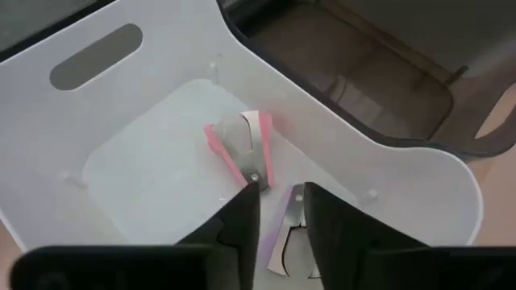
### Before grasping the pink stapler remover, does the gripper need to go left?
Yes.

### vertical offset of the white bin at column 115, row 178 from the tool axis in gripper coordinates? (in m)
0.023 m down.

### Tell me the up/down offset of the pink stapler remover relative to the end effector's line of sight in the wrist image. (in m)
0.003 m up.

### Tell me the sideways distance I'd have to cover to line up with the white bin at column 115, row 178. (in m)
0.107 m left.

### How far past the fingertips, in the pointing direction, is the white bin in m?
0.059 m.

